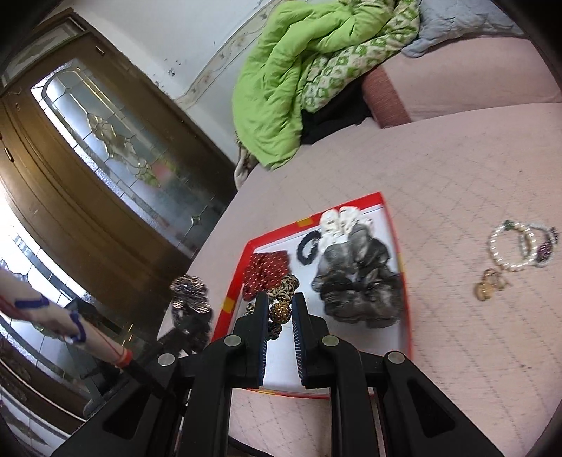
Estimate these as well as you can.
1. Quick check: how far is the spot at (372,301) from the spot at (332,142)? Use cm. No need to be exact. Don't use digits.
Fifty-two centimetres.
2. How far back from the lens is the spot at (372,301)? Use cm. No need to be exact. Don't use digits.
Eighteen centimetres.
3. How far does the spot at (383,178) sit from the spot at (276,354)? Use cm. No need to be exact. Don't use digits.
Thirty-four centimetres.
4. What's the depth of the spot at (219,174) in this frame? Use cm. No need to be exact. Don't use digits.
One hundred fourteen centimetres.
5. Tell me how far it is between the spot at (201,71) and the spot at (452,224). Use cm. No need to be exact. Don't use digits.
One hundred twenty-one centimetres.
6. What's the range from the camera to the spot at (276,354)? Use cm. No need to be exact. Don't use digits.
Twenty-four centimetres.
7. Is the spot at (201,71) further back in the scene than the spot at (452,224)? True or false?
True.
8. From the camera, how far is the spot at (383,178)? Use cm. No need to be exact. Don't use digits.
Thirty-five centimetres.
